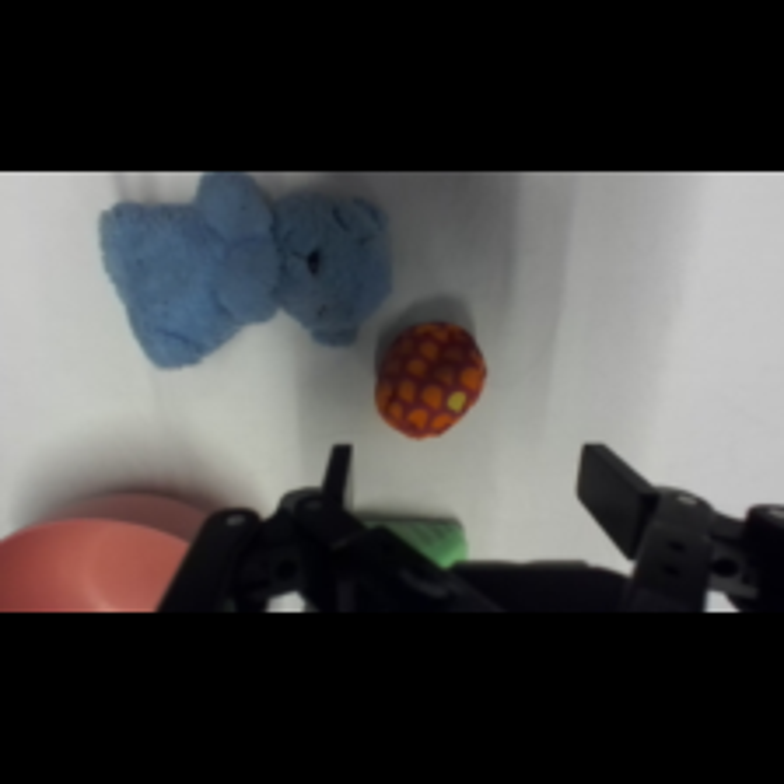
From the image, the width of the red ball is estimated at 55mm.
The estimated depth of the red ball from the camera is 217mm.
